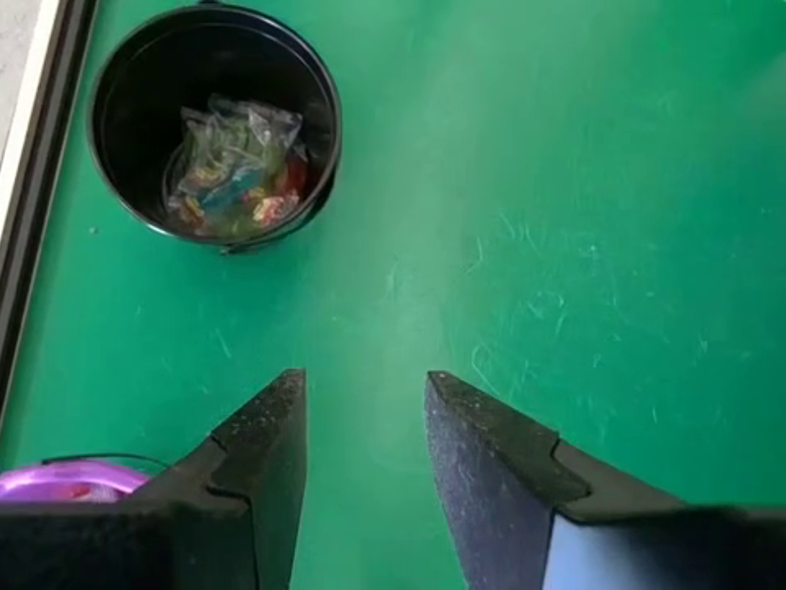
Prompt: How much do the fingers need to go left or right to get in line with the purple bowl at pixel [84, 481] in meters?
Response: Left: 0.125 m.

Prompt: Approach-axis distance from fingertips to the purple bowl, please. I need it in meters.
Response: 0.114 m.

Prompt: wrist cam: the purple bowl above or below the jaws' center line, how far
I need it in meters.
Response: Down: 0.114 m.

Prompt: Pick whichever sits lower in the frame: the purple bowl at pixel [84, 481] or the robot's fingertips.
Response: The purple bowl at pixel [84, 481].

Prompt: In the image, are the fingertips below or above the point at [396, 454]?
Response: Above.

